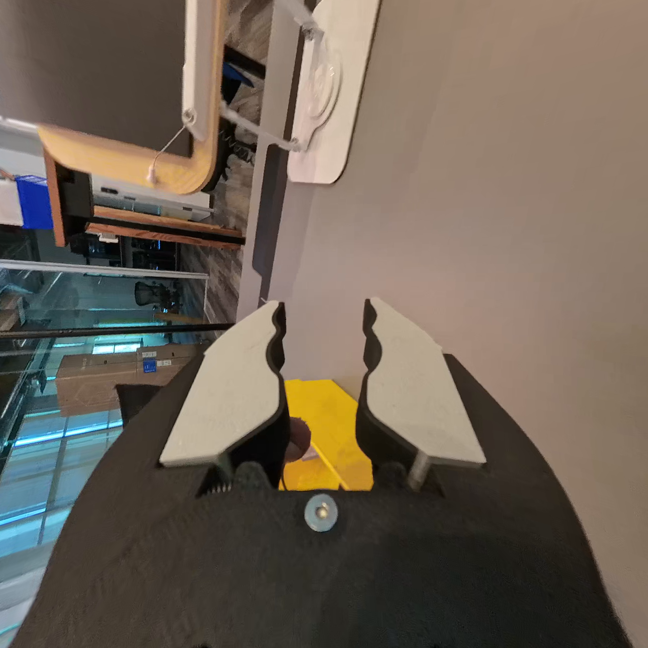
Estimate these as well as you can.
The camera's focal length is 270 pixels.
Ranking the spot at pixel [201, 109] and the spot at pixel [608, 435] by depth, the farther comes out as the spot at pixel [201, 109].
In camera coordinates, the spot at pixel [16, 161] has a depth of 263.9 cm.
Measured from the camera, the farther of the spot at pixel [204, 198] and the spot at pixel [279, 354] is the spot at pixel [204, 198].
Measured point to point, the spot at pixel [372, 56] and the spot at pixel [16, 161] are 404.0 cm apart.
